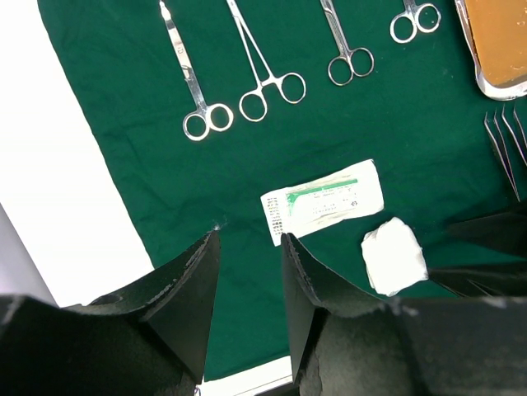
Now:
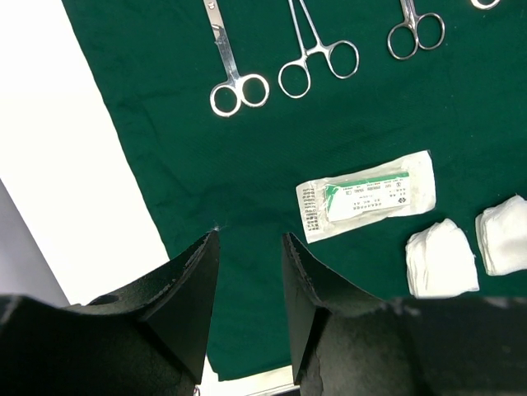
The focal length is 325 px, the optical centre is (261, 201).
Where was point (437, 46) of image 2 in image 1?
[369, 73]
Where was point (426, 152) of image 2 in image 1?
[370, 160]
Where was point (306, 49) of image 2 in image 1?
[261, 81]
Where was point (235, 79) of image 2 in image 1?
[203, 109]
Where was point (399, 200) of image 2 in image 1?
[352, 204]
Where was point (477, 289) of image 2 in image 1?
[426, 278]
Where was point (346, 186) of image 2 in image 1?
[304, 193]
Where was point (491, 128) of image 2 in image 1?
[422, 137]
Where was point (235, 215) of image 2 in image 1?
[210, 225]
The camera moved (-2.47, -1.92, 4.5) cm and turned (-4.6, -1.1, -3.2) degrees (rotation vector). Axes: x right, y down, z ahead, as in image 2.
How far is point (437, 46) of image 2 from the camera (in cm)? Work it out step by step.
Match in image 1: (369, 73)
Lens distortion: small
With the camera's turn undone = (369, 73) rotated by (4.6, 1.1, 3.2) degrees = (388, 48)
Shift in x = 388 - 437 = -49 px
Pixels from centre = 388 - 261 = 127 px
Depth = (focal length · move right - pixels from centre · move ahead) / shift = (325 · (-2.47) - 127 · 4.5) / (-49) = (-802.75 - 571.5) / (-49) = -1374.25 / (-49) = 28.0 cm
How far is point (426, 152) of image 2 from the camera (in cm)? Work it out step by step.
Match in image 1: (370, 160)
Lens distortion: small
With the camera's turn undone = (370, 160) rotated by (4.6, 1.1, 3.2) degrees = (381, 139)
Shift in x = 381 - 426 = -45 px
Pixels from centre = 381 - 261 = 120 px
Depth = (focal length · move right - pixels from centre · move ahead) / shift = (325 · (-2.47) - 120 · 4.5) / (-45) = (-802.75 - 540) / (-45) = -1342.75 / (-45) = 29.8 cm
